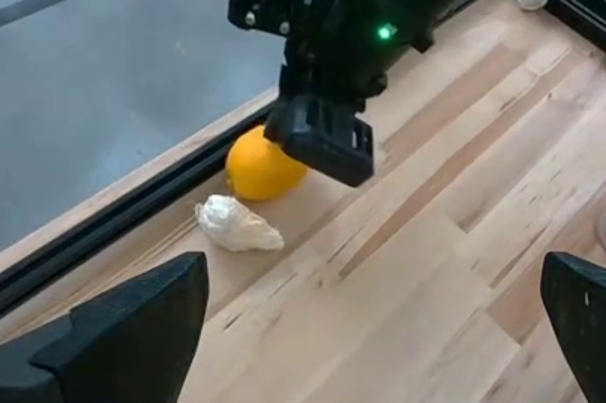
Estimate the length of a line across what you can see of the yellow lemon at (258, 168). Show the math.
Actual size ≈ 5.5 cm
Opposite edges: (233, 145), (283, 192)
Apparent size = √((283 − 233)² + (192 − 145)²) = 69 px
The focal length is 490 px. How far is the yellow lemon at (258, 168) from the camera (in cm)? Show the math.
Distance = focal length × actual size / apparent size = 490 × 5.5 / 69 = 39.1 cm
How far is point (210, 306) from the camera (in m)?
0.359
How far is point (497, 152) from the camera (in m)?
0.477
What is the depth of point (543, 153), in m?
0.486
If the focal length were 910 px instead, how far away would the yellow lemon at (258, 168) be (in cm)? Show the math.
Distance = focal length × actual size / apparent size = 910 × 5.5 / 69 = 72.5 cm
